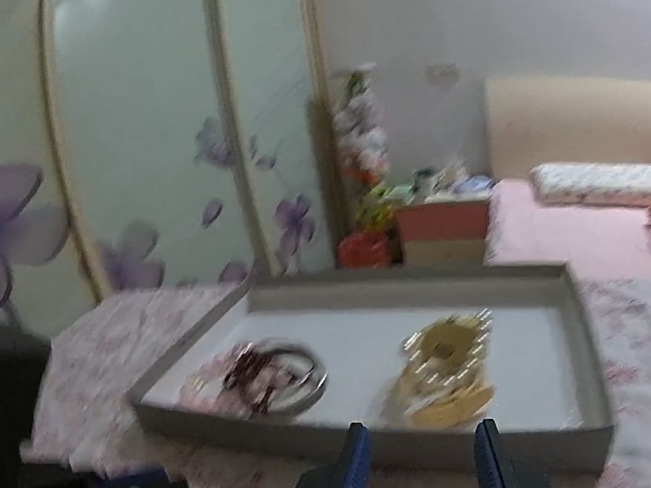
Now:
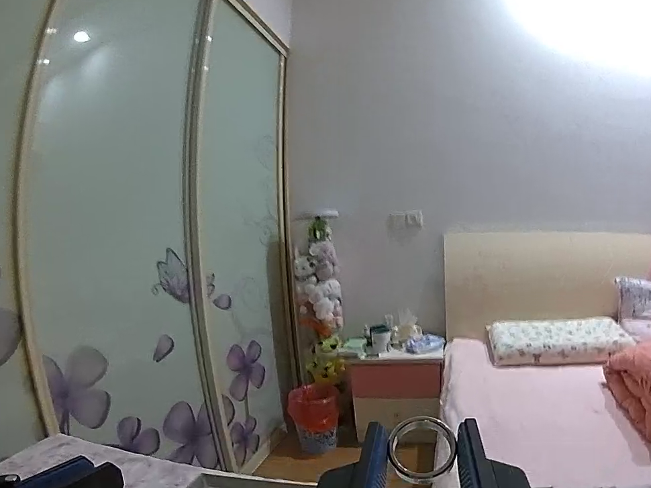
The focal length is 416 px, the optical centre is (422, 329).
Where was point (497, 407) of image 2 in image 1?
[542, 238]
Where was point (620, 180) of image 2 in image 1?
out of view
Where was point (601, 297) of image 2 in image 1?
[647, 145]
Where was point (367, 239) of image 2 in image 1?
[407, 89]
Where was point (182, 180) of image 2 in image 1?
[211, 56]
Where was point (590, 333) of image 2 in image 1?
[635, 178]
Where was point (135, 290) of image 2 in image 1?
[178, 163]
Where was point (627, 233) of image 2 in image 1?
out of view
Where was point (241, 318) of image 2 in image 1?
[287, 175]
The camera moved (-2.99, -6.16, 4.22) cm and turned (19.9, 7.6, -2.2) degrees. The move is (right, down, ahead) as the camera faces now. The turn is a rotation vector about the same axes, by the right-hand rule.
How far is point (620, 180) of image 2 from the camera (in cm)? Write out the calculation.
Match in image 1: out of view, so can't triangulate
Depth ≈ 201.8 cm
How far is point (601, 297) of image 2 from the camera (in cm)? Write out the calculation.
Match in image 1: (647, 145)
Lens distortion: too large to triangulate
Depth ≈ 205.4 cm
